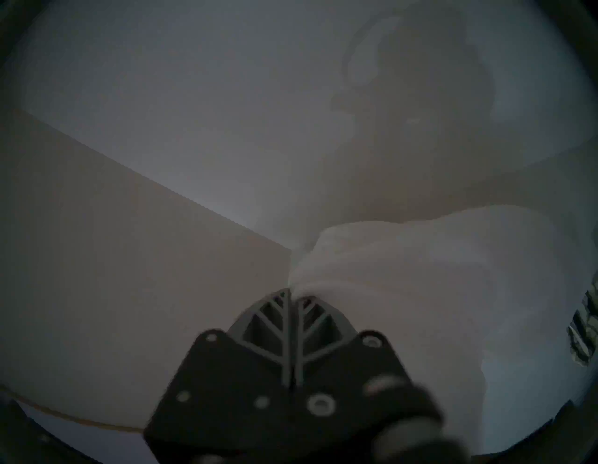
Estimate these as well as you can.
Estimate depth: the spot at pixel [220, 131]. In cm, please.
38.7 centimetres
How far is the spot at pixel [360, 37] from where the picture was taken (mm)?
246 millimetres
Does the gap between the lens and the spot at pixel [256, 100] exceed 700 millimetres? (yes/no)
no
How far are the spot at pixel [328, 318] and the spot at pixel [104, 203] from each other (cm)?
53.4 centimetres
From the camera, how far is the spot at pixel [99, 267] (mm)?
384 millimetres
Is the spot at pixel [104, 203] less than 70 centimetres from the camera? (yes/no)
yes
